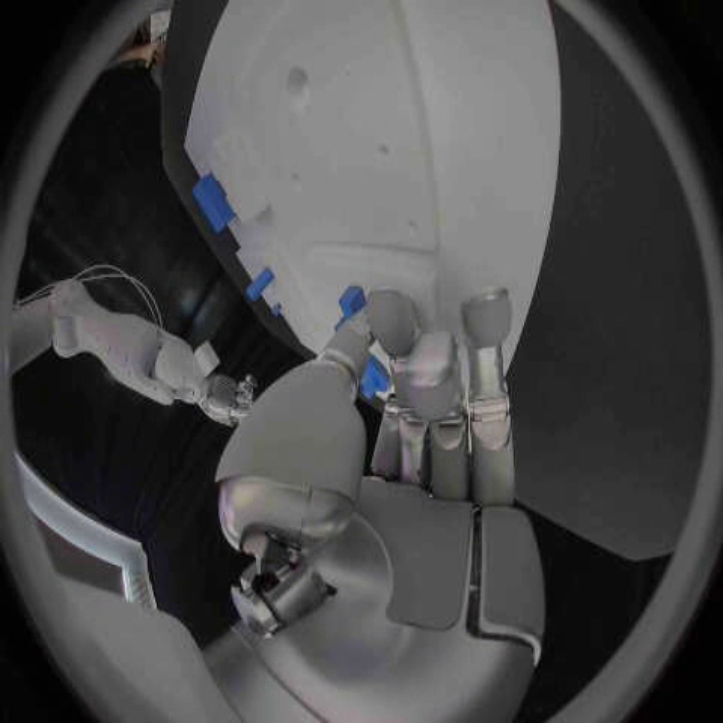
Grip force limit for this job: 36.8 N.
Q: Is the spot at pixel (262, 305) further away from the camera than the spot at pixel (503, 193)?
A: Yep.
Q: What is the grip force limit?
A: 36.8 N
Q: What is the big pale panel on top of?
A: a dark grey surface
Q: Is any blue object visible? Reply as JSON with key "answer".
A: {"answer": "yes"}
Q: What's the as-the-crow-flies distance from the point @ (407, 136) to the spot at pixel (291, 142)?
A: I get 7.8 centimeters.
Q: Compute the depth of the spot at pixel (291, 142) in camera coordinates.
A: About 9.3 centimeters.
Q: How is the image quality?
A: The image is dim and a little soft, with dark edges around a round fisheye view.
Q: I'd like to know which is nearer the camera: the point @ (407, 136) or the spot at pixel (369, 383).
A: The nearer one is the point @ (407, 136).
